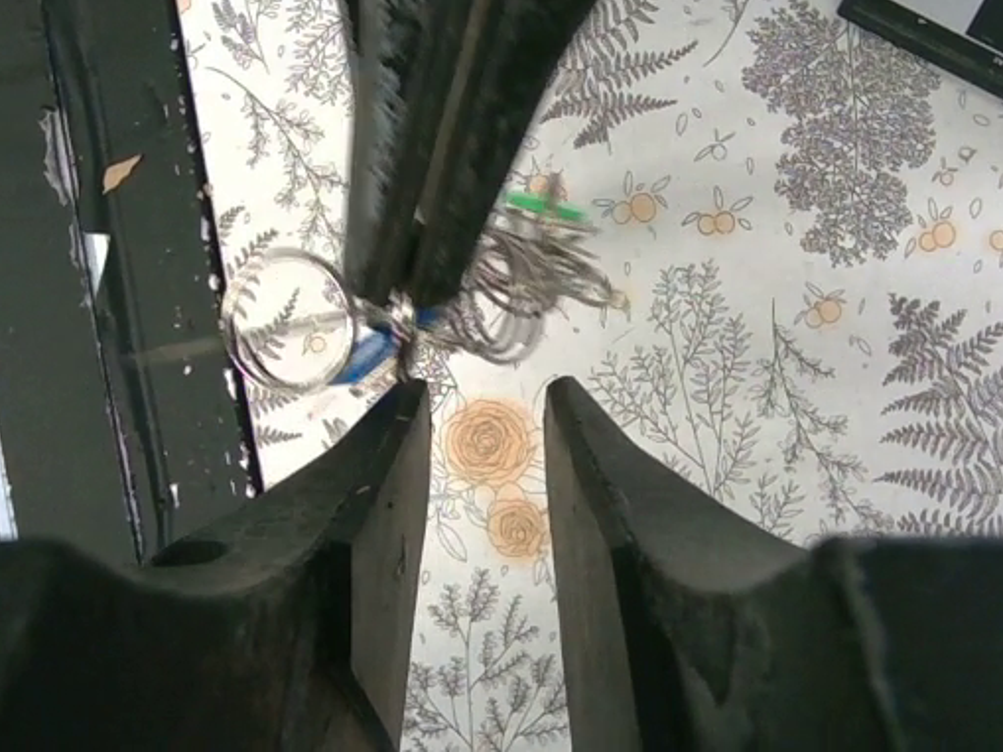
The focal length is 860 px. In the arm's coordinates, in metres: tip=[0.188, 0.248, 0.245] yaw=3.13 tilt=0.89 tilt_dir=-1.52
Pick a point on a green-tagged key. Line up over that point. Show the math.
Green-tagged key: at (572, 215)
Where the gripper would land: (535, 334)
Offset right in the image ≈ 0.017 m
Offset up in the image ≈ 0.054 m
Image right, in the arm's axes = (cos(yaw), sin(yaw)) = (cos(3.13), sin(3.13)) = (-1.000, 0.012)
Image up, in the arm's axes = (-sin(yaw), cos(yaw)) = (-0.012, -1.000)
Move = offset right × image right + offset up × image up = 0.017 × (-1.000, 0.012) + 0.054 × (-0.012, -1.000) = (-0.018, -0.054) m
Goal = tip + move = (0.188, 0.248) + (-0.018, -0.054) = (0.170, 0.194) m
Distance to move = √((-0.018)² + (-0.054)²) = 0.057 m
Already lined up (within 0.02 m)? 0.057 ≥ 0.02, so no
